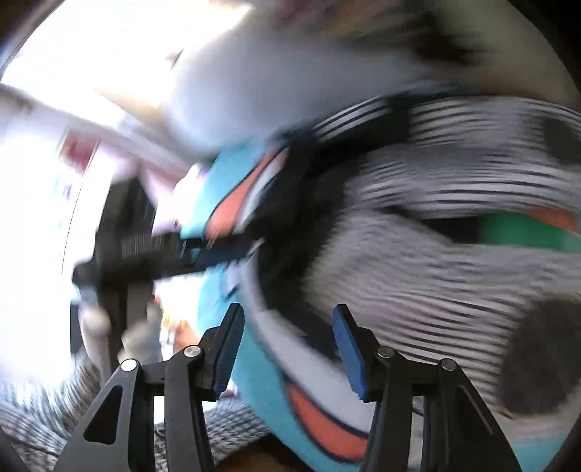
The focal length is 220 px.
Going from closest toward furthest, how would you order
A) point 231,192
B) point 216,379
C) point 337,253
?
1. point 216,379
2. point 337,253
3. point 231,192

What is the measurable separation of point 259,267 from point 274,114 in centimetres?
19.3

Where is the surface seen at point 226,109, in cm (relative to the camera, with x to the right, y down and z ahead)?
(-8.5, -19.3, 26.0)

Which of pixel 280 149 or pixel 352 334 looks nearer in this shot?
pixel 352 334

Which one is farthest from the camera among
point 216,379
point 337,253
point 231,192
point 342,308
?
point 231,192

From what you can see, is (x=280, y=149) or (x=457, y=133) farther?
(x=280, y=149)

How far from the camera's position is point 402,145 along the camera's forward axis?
0.610ft

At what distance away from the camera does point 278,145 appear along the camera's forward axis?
0.270m

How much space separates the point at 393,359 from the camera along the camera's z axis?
0.219ft

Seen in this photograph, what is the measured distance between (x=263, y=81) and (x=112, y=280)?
0.260 m

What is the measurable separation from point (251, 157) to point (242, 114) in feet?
0.214

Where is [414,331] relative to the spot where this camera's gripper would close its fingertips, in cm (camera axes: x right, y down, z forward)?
(9.2, 2.4, 0.7)

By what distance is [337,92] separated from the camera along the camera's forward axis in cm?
20.2

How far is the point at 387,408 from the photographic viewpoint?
0.046 meters

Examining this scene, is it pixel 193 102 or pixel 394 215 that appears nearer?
pixel 394 215

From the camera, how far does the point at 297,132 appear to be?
25.5cm

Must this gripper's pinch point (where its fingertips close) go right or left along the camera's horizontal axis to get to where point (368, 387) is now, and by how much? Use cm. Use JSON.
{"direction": "right", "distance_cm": 2.5}

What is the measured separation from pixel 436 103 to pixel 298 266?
9.15 inches

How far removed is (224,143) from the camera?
1.074ft

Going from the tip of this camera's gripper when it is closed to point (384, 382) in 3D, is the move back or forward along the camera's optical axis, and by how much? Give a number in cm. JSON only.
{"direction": "back", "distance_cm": 7.1}

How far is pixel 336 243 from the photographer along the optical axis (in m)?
0.213

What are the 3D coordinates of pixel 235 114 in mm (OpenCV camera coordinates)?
(-71, -185, 265)

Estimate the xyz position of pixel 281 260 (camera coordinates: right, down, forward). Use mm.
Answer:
(-5, 13, 235)

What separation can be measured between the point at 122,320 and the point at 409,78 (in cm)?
35.2

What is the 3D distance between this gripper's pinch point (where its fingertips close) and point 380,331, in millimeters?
81

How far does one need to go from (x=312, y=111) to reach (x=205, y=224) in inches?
8.85

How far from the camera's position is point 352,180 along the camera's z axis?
0.705 ft
